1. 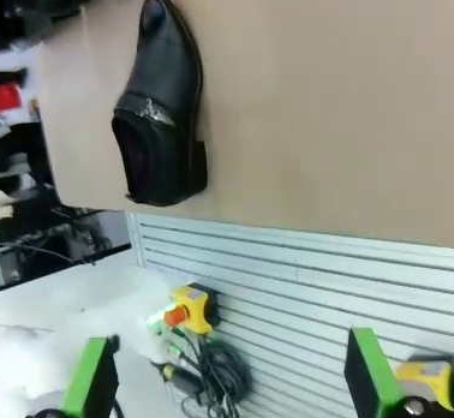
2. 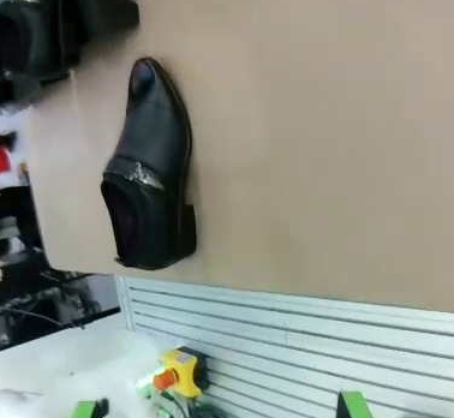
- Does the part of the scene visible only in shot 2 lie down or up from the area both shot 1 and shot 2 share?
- up
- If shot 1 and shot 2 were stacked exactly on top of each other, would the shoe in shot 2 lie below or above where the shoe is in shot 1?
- below
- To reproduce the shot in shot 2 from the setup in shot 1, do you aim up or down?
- up
